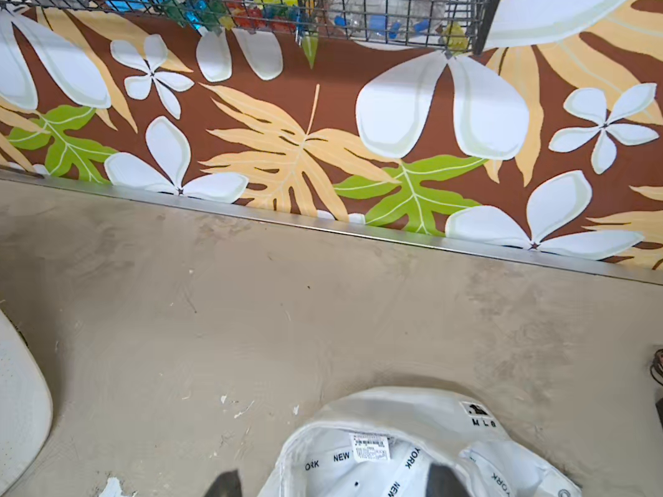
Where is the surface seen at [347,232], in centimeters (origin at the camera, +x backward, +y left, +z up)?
(-56.2, -2.1, 1.9)

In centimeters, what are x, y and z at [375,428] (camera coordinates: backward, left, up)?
(-29.9, -3.2, -12.1)

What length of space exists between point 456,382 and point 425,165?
9.26 inches

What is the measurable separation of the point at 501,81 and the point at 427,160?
0.113 m

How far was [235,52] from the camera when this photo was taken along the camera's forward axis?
46.4 cm

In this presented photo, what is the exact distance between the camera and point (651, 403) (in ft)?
1.310

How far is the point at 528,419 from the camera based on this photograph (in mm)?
390

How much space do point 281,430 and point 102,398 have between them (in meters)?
0.178

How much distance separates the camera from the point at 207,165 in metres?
0.582

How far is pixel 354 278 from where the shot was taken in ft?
1.633

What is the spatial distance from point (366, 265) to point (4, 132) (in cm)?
57.0

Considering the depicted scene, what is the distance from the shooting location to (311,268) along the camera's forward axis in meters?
0.510

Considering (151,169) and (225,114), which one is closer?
(225,114)

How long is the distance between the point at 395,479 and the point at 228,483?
11.72 inches

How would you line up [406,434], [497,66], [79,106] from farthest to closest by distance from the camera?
[79,106] → [497,66] → [406,434]

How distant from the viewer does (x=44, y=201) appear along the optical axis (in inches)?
23.34

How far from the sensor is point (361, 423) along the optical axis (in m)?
0.303

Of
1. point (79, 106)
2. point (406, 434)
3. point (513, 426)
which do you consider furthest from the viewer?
point (79, 106)

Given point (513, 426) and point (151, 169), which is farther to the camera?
point (151, 169)

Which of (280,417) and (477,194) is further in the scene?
(477,194)

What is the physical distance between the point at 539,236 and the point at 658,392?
0.204 metres

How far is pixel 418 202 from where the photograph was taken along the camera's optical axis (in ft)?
1.787

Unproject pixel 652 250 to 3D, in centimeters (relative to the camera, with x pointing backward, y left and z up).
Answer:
(-51.7, -39.6, -0.2)
